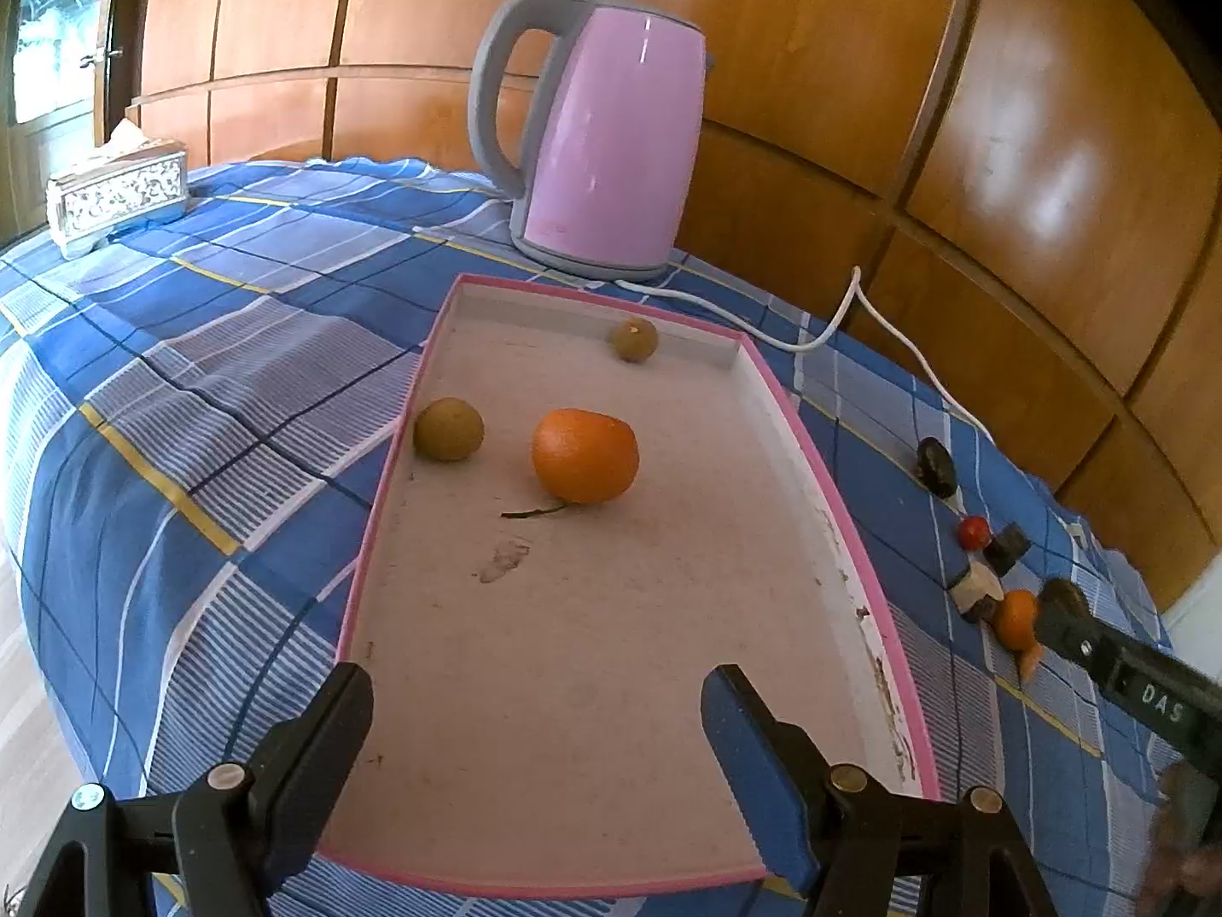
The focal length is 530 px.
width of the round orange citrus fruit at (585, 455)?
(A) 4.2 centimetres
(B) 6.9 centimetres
A
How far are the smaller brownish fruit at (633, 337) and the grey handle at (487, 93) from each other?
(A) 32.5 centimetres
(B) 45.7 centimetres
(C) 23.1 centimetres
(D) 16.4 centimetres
C
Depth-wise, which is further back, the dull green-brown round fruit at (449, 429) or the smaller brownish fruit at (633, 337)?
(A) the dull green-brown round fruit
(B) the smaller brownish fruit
B
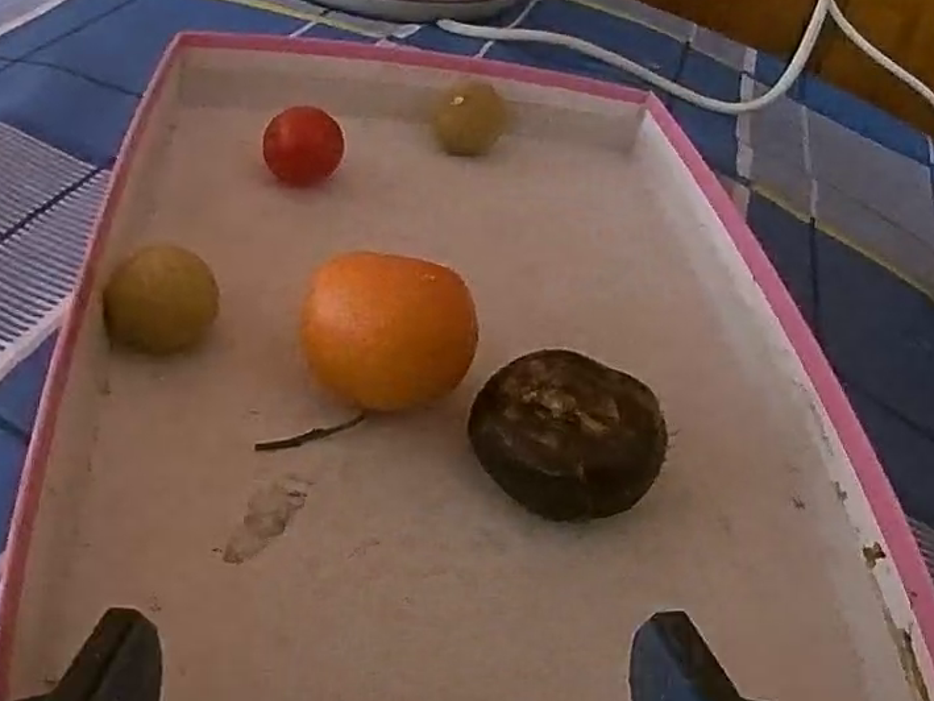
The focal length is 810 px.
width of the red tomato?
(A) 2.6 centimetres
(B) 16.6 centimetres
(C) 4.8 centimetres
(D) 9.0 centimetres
A
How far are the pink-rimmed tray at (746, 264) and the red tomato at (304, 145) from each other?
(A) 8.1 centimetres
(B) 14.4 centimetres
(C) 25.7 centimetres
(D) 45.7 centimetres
B
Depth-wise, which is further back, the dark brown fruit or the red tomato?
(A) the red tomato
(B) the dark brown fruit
A
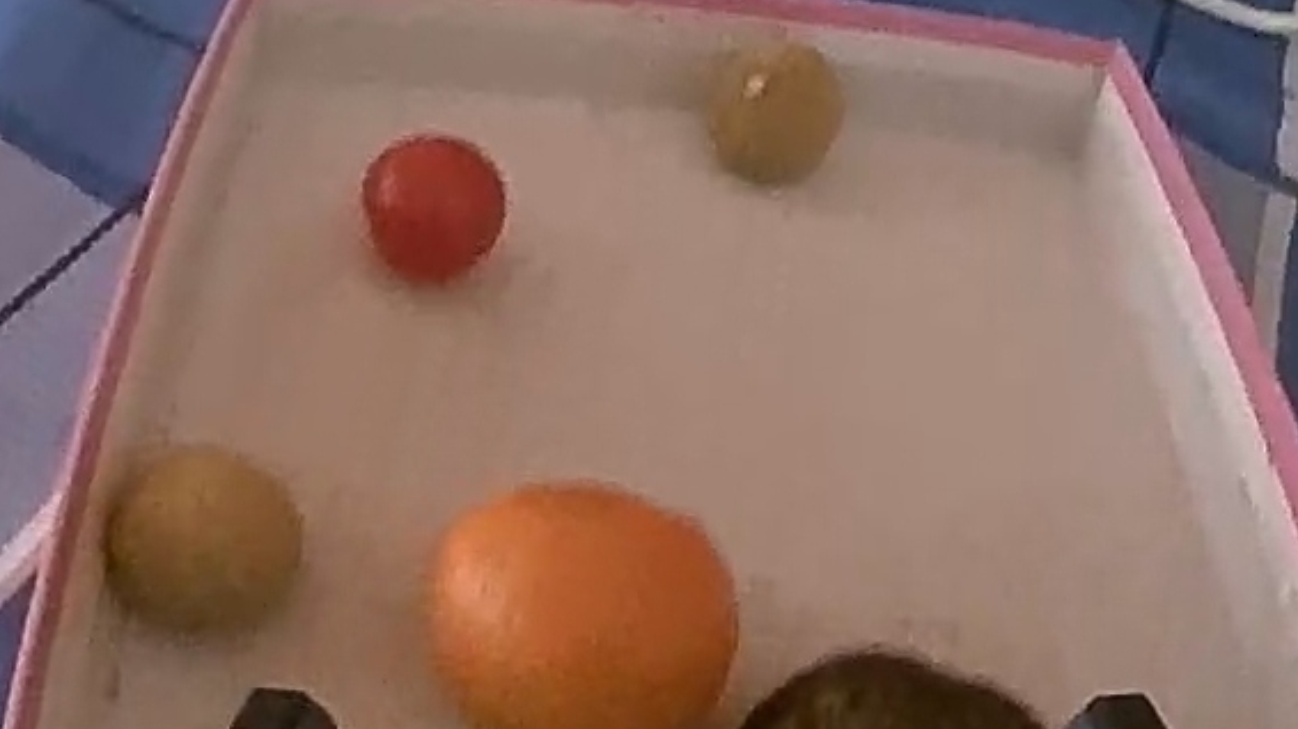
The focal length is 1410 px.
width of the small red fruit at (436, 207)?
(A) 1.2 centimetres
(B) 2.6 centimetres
B
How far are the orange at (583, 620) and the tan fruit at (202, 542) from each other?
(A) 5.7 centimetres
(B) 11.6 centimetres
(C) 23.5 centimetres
A
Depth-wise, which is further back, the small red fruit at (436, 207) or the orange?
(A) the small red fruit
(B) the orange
A
